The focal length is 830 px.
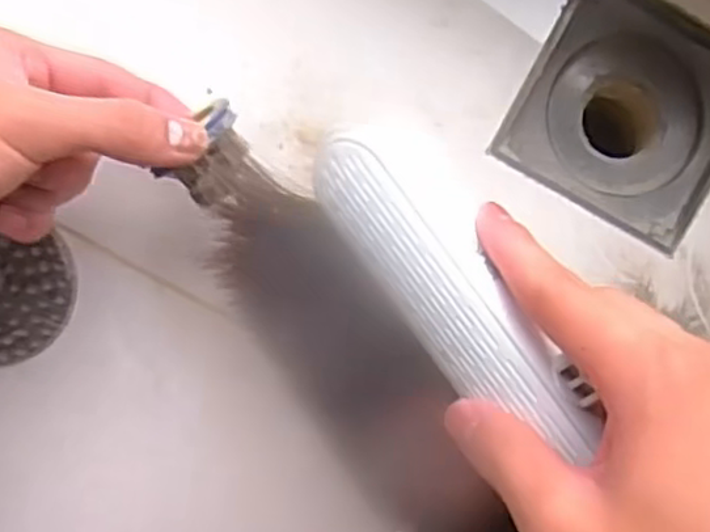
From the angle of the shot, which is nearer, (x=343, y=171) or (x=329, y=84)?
(x=343, y=171)

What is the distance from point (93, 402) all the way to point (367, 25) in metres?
0.219

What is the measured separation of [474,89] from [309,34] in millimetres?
80

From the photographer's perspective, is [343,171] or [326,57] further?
[326,57]

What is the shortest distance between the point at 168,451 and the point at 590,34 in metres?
0.282

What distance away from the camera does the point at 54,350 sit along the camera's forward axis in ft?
1.366

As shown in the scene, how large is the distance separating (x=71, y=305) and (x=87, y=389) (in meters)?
0.040

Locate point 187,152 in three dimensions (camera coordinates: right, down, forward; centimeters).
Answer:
(-6.0, -4.1, 32.7)

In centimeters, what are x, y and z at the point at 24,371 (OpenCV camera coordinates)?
(-15.1, 5.0, 41.8)

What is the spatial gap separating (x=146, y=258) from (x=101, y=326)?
0.038m

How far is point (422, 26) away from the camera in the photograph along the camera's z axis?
1.292ft

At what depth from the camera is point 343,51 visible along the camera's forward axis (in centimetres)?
40.0

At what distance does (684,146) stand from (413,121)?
0.447 ft

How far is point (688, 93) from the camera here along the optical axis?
39.0 centimetres

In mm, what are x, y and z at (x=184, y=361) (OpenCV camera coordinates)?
(-79, 46, 414)

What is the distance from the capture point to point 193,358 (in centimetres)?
41.3

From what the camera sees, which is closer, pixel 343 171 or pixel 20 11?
pixel 343 171

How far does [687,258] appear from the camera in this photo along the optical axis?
14.97 inches

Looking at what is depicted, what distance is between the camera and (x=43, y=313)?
413 millimetres

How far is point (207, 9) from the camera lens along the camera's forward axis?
408 millimetres

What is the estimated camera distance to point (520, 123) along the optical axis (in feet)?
1.293
